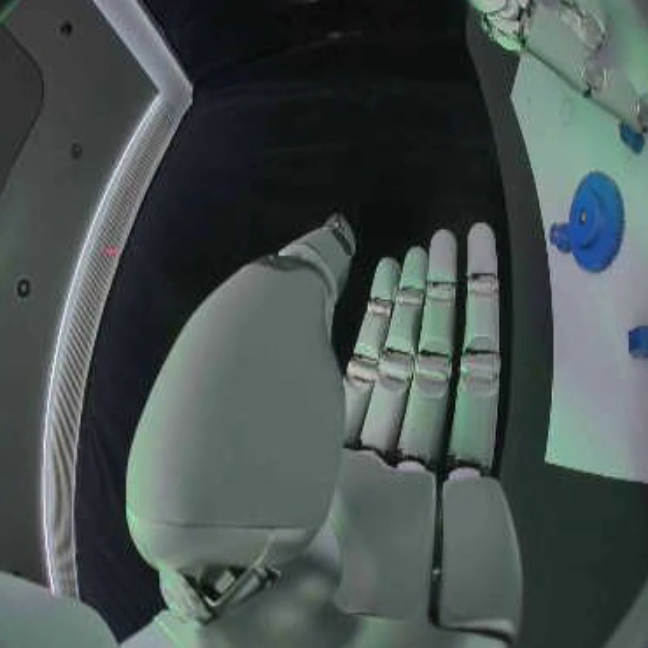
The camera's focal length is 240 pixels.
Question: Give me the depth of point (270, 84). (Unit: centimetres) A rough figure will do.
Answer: 97

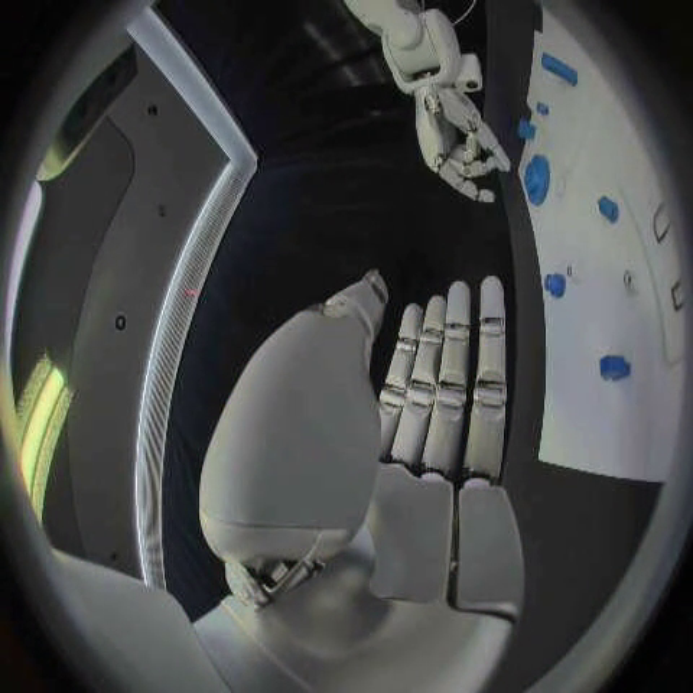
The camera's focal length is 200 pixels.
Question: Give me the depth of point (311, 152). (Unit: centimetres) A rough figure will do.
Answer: 108

